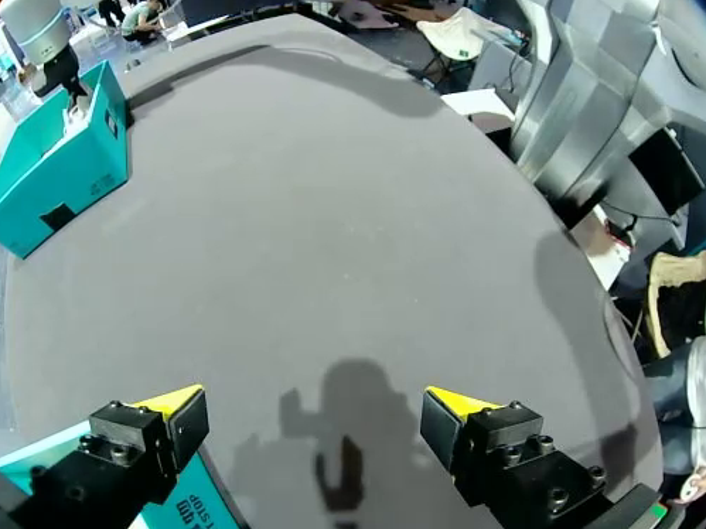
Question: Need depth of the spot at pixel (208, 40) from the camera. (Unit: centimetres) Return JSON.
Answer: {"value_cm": 66.6}

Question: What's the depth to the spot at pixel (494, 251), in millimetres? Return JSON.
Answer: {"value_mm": 378}

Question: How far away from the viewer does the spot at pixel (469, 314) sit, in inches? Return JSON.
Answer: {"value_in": 13.2}

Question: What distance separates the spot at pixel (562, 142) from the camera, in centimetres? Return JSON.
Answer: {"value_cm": 56.6}

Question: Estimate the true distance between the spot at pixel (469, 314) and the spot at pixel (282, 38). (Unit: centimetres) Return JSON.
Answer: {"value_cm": 82.6}

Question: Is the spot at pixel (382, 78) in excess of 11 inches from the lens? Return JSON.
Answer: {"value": true}

